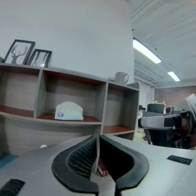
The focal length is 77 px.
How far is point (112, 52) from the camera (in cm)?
55.6
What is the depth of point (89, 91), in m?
0.49
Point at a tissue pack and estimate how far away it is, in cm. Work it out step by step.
Location: (69, 111)
Edges: (55, 110), (82, 110)
Span in the image = 82 - 55 = 27 px
Physical span: about 12.4 cm
Depth = focal length * physical span / span in the image = 77 * 12.4 / 27 = 35.4 cm
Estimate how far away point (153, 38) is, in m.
1.39
